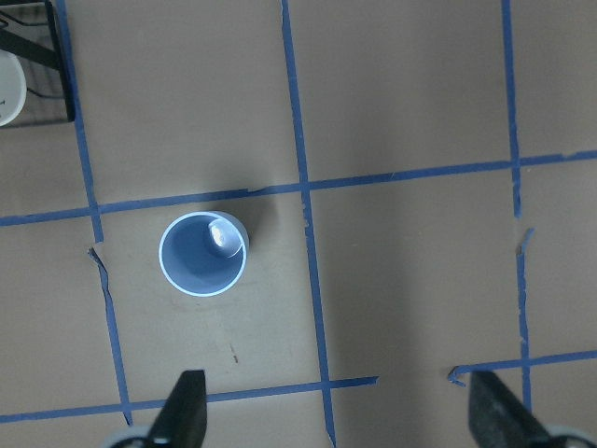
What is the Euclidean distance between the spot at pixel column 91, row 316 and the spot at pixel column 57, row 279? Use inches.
Roughly 2.3 in.

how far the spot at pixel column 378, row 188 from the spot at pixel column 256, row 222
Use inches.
About 5.7 in, straight-line.

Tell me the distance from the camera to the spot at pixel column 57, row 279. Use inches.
Its depth is about 19.8 in.

